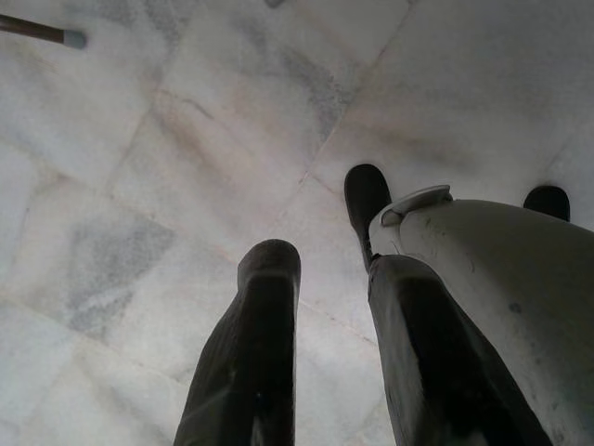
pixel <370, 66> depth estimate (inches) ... 23
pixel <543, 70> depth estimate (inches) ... 22
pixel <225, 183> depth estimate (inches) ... 25
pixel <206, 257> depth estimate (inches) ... 26
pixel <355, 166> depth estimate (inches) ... 24
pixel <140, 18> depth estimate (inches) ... 24
